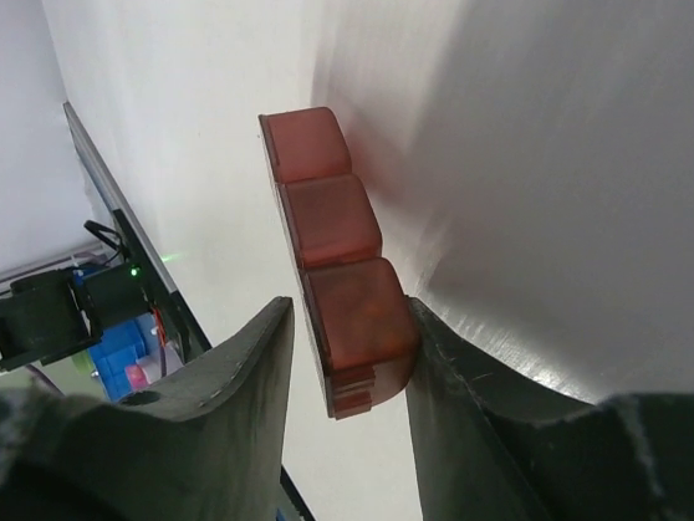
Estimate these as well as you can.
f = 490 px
Question: Distance from camera to the containers at (332, 235): does it exceed 0.06 m?
Answer: yes

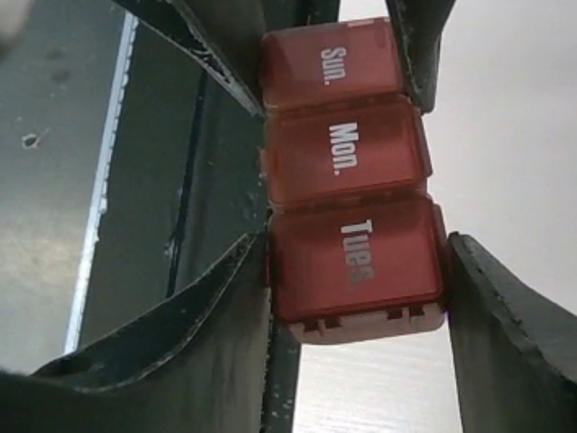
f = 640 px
Question: Distance from camera to the point at (499, 88): does it exceed 0.2 m?
Answer: yes

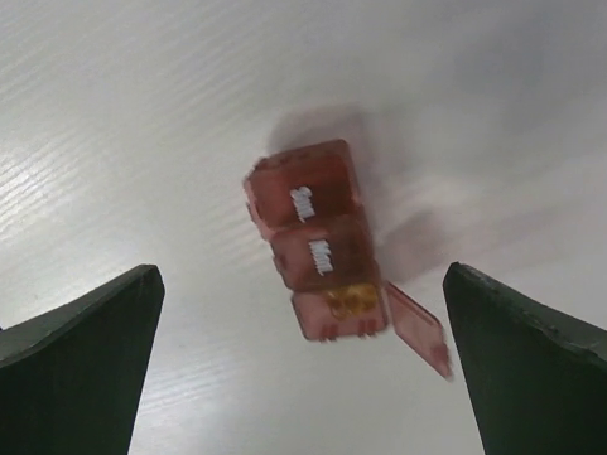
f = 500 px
Question: Distance from camera to the point at (101, 64): does it exceed 0.15 m?
Answer: yes

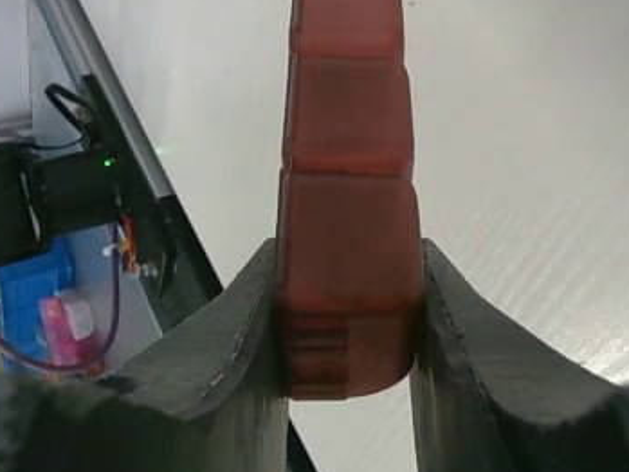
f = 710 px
Question: Distance from camera to the containers at (346, 119): does it exceed 0.2 m?
Answer: no

